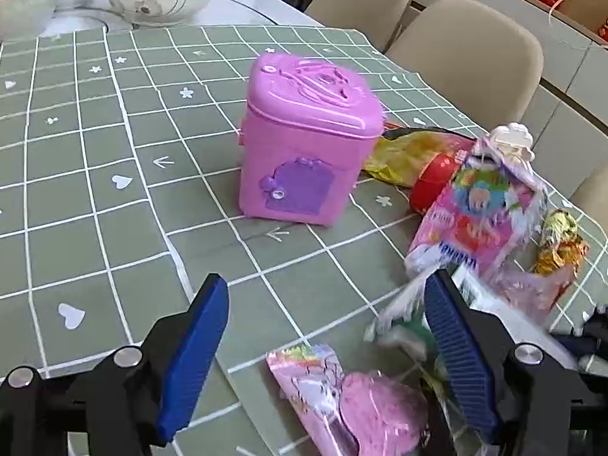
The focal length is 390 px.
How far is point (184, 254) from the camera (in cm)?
21.7
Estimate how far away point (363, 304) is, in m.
0.228
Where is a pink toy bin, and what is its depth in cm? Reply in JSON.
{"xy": [309, 143], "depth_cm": 21.4}
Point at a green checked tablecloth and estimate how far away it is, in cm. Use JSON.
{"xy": [13, 195], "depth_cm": 20.0}
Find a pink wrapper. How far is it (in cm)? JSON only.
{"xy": [366, 422], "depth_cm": 16.2}
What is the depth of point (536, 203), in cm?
22.3
